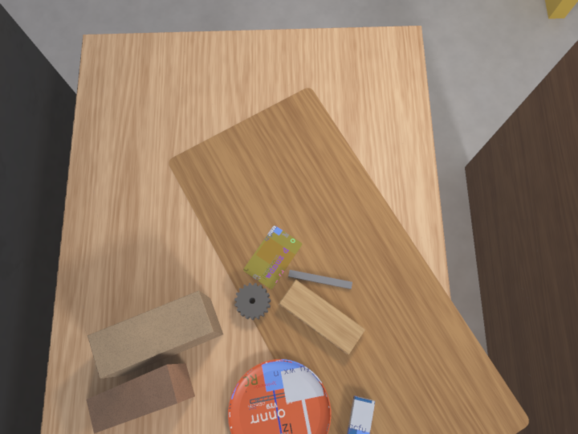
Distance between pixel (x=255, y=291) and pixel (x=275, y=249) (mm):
76 millimeters
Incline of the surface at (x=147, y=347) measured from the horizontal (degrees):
0°
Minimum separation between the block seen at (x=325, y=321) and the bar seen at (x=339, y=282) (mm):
5 millimeters
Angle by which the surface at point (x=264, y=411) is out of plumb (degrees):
90°
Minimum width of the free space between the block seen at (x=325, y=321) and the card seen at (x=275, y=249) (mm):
22 millimeters
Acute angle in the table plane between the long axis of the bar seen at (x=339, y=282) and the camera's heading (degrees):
76°
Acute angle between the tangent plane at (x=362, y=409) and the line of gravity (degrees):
90°
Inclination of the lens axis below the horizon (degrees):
74°
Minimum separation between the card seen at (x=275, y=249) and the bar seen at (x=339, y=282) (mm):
6 millimeters
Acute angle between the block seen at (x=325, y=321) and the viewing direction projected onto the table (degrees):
51°
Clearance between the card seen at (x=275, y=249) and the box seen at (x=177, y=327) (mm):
64 millimeters
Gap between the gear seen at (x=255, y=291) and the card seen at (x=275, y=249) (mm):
4 millimeters
